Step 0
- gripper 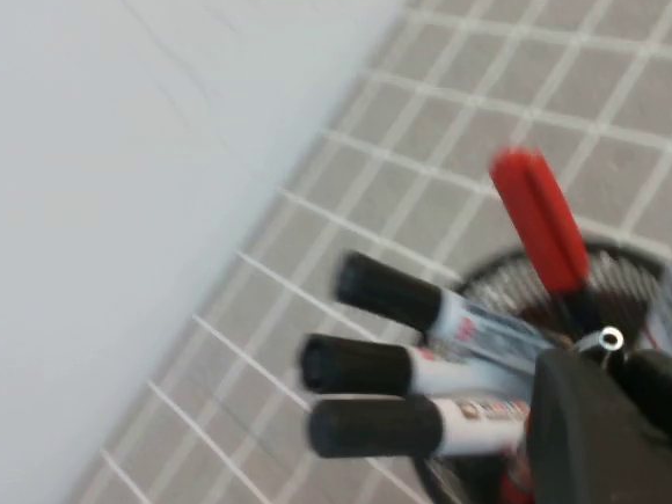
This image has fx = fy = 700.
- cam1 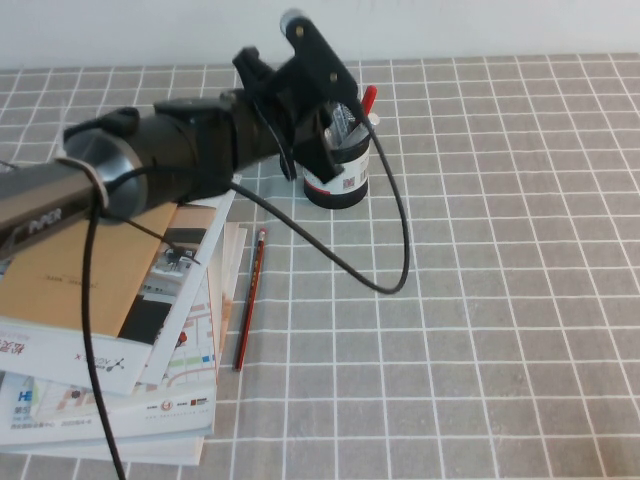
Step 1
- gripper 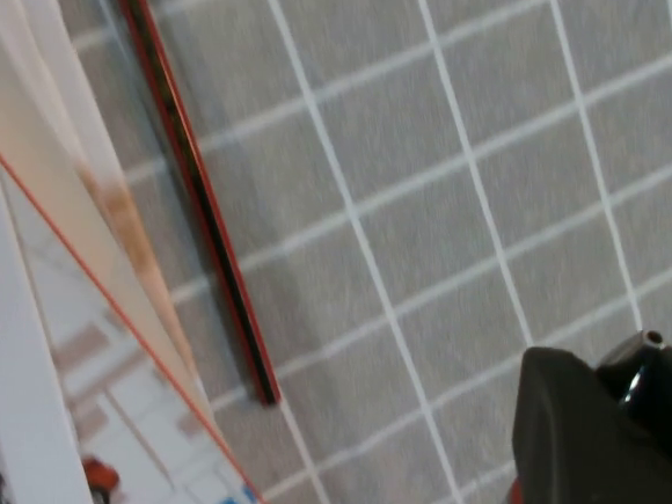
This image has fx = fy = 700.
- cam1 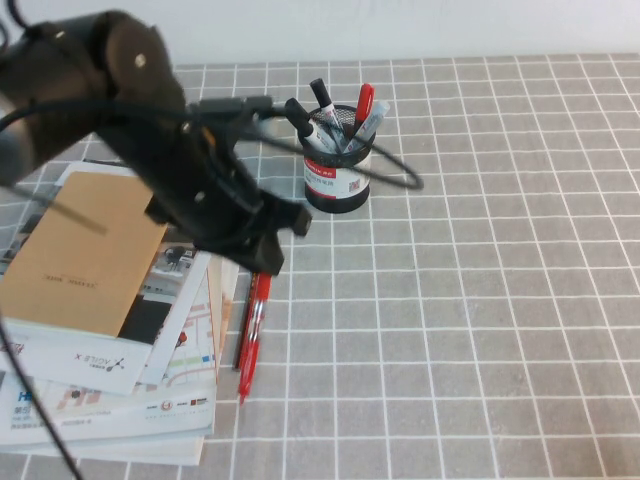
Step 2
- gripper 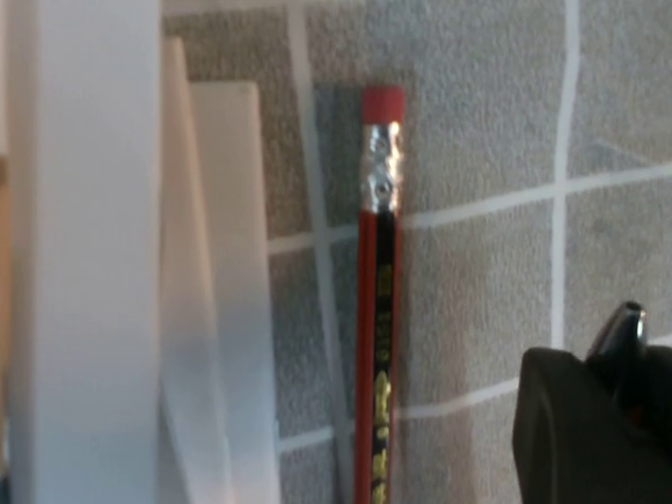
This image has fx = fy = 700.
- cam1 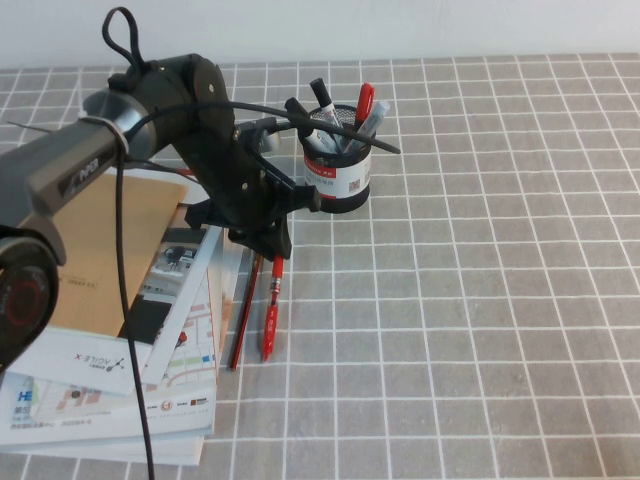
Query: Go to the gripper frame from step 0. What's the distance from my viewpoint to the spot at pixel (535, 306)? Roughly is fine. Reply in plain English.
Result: About 217 millimeters from the camera.
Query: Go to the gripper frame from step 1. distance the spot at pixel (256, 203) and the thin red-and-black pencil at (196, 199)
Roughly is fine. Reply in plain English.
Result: Looks like 19 millimeters.
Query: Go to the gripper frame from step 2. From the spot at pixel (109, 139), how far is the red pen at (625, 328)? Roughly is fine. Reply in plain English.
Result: Close to 84 millimeters.
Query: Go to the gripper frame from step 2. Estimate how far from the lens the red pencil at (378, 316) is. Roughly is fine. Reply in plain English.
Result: 122 millimeters from the camera.
